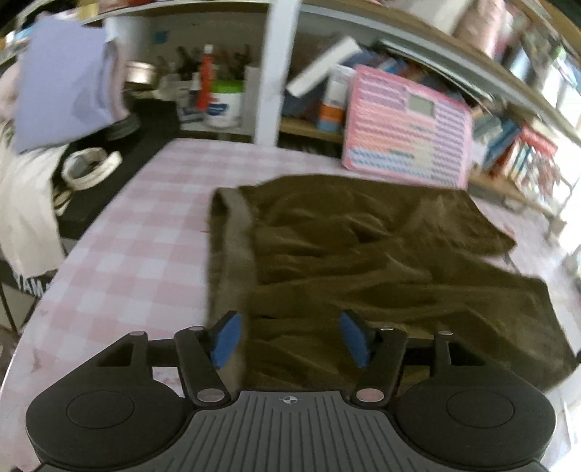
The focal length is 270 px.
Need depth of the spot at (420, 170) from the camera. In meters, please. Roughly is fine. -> 0.50
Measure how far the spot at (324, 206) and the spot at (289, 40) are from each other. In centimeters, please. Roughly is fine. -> 31
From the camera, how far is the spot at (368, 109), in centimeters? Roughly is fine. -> 45
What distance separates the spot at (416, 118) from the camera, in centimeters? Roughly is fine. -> 47
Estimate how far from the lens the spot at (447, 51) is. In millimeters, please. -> 423
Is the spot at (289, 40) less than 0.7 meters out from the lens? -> Yep.
